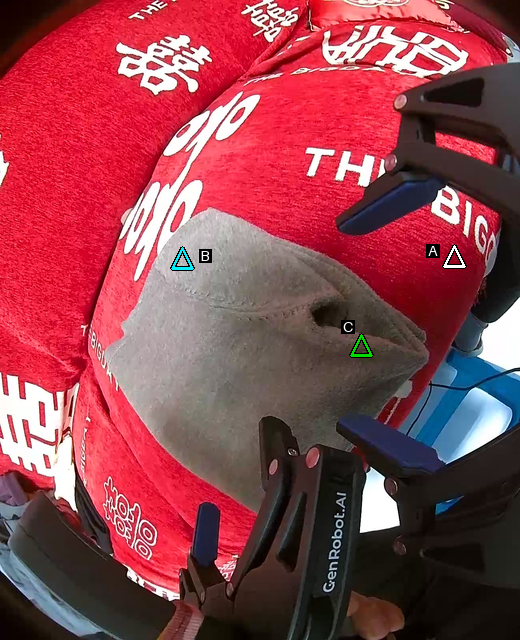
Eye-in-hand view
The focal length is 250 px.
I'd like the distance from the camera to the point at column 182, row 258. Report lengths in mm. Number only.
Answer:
212
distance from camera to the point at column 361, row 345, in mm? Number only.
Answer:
132
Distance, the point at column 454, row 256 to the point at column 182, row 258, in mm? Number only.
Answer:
253
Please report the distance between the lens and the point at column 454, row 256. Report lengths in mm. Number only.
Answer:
175
